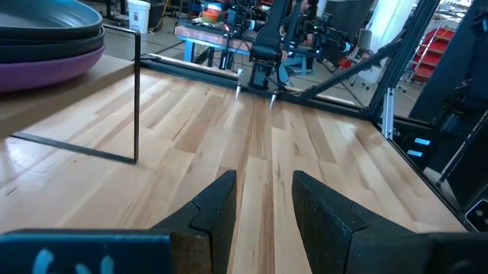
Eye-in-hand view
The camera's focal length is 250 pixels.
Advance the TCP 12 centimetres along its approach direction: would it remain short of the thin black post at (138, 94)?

yes

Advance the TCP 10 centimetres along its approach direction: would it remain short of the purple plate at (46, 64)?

no

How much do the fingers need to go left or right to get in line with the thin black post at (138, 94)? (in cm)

14.4 centimetres left

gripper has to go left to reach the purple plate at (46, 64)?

yes

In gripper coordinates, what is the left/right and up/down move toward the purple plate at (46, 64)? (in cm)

13.7 centimetres left, then 4.7 centimetres up

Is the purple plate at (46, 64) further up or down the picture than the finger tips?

up

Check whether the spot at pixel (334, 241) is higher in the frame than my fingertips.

no

